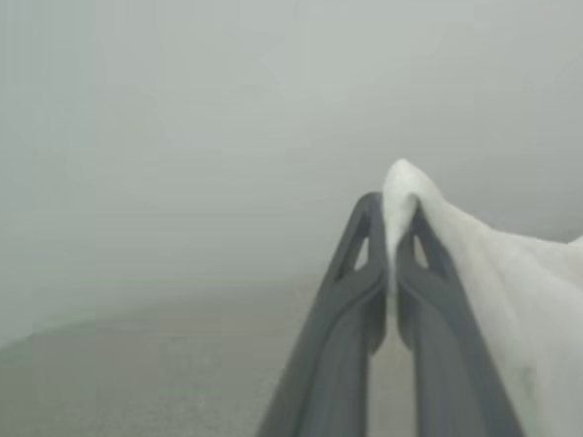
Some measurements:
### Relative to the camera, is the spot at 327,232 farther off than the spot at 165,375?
Yes.

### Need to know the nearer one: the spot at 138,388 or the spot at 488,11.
The spot at 138,388.

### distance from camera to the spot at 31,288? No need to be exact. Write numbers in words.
Seventy-two centimetres.

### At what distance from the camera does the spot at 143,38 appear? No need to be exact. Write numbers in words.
Fifty-five centimetres.

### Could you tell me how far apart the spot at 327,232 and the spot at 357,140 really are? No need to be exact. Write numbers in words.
Thirteen centimetres.

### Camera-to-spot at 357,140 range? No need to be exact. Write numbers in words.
Fifty-seven centimetres.

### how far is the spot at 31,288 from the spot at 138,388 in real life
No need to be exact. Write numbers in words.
Forty-two centimetres.

